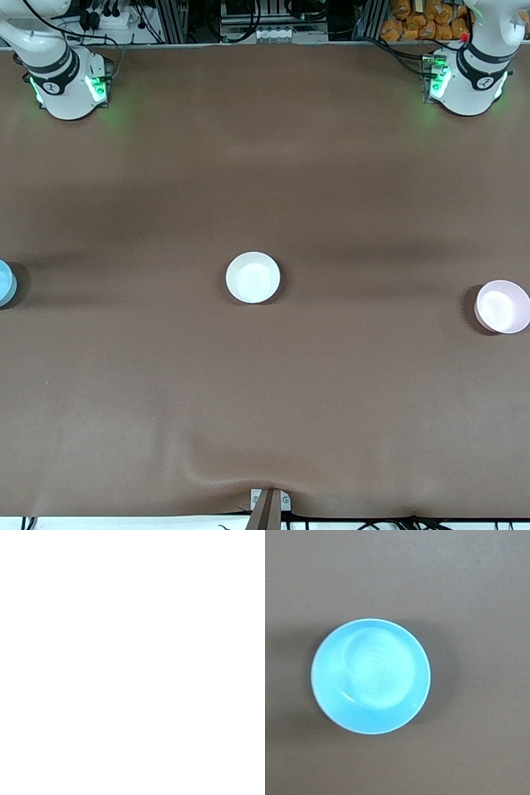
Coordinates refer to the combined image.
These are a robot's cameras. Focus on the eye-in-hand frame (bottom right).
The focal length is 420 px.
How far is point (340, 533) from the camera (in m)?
0.433
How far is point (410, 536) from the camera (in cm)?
43.3
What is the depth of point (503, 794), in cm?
49.8
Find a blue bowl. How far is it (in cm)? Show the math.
Pixel: (370, 676)
Edges: (310, 676), (431, 676)
Size in the image = 431 - 310 = 121 px
True size ≈ 12.4 cm
Depth = focal length · true size / size in the image = 420 · 12.4 / 121 = 43.0 cm
